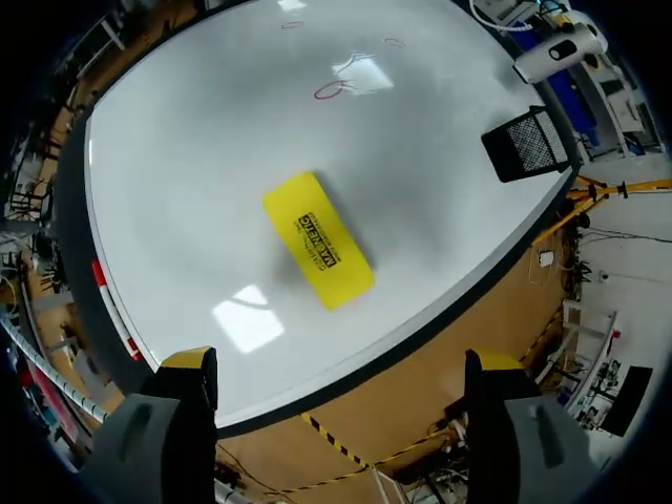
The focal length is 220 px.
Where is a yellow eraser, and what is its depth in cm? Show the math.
Position in the image: (305, 217)
Edges: (284, 184), (353, 298)
Size in pixels = √((353 - 284)² + (298 - 184)²) = 133 px
Actual size ≈ 10.8 cm
Depth = focal length × actual size / size in pixels = 220 × 10.8 / 133 = 17.9 cm
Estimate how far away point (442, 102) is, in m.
0.211
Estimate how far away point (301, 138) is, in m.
0.191
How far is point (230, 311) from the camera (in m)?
0.189
